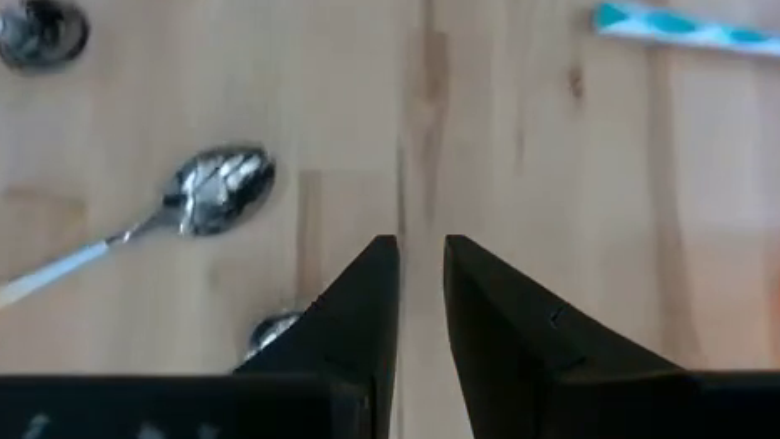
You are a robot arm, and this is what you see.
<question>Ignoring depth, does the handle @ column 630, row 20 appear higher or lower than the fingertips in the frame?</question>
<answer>higher</answer>
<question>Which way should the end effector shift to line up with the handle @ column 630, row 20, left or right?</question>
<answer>right</answer>
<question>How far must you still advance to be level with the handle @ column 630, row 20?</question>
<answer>0.160 m</answer>
